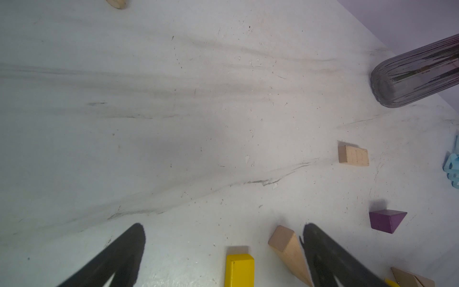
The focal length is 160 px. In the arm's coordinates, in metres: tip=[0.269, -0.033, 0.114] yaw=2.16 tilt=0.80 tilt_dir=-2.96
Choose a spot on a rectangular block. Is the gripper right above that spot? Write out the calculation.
Rectangular block: pixel (352, 156)
Going straight down, the gripper lands at: (195, 210)
Offset right in the picture ≈ 0.262 m
Offset up in the picture ≈ 0.070 m
Picture right, in the arm's axes = (cos(yaw), sin(yaw)) = (cos(2.16), sin(2.16)) = (-0.556, 0.831)
Picture up, in the arm's axes = (-sin(yaw), cos(yaw)) = (-0.831, -0.556)
Move = offset right × picture right + offset up × picture up = 0.262 × (-0.556, 0.831) + 0.070 × (-0.831, -0.556) = (-0.204, 0.179) m
Target = tip + move = (0.269, -0.033) + (-0.204, 0.179) = (0.065, 0.146) m
Distance to move = √((-0.204)² + 0.179²) = 0.271 m
Lined up (within 0.02 m)? 0.271 ≥ 0.02, so no
